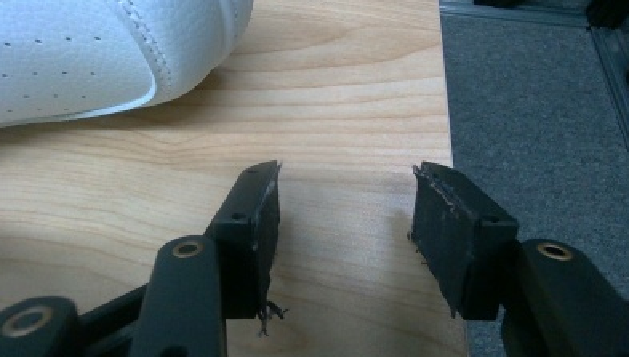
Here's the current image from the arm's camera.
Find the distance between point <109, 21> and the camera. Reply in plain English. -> Looks like 82 mm.
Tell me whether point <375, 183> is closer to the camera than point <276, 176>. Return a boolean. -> False
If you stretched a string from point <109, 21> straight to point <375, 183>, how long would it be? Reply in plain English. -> The distance is about 89 mm.
